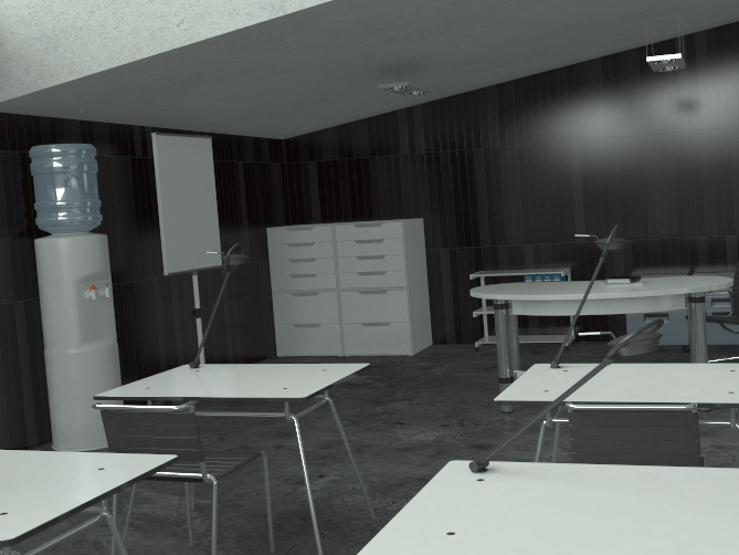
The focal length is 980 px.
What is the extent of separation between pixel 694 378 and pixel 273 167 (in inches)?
243

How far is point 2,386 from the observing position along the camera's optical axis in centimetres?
566

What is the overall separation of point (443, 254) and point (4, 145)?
422 cm

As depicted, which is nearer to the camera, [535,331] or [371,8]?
[371,8]

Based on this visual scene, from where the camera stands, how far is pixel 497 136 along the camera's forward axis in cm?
858

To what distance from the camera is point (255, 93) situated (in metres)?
6.72

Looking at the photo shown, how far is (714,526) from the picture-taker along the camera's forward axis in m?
1.94

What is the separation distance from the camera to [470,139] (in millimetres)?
8673

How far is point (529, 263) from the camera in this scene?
860 centimetres

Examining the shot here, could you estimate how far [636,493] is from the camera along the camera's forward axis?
2177 millimetres

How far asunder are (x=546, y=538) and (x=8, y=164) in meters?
4.69

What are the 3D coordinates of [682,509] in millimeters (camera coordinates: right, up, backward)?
(655, -485, -2053)

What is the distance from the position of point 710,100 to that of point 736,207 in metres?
0.91

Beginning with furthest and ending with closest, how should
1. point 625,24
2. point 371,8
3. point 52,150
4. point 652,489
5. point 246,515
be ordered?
point 625,24, point 52,150, point 371,8, point 246,515, point 652,489

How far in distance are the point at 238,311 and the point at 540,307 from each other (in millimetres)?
3313

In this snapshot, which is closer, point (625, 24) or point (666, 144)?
point (625, 24)

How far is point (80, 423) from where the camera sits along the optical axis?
5.73m

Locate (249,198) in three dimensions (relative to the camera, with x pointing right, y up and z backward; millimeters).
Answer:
(-1052, 692, -8580)

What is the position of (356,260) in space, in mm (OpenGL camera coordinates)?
(-114, 150, -8514)

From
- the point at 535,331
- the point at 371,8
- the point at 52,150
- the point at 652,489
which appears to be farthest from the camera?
the point at 535,331

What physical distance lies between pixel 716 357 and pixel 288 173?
4217mm

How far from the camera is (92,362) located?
225 inches

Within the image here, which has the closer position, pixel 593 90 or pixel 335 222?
pixel 593 90
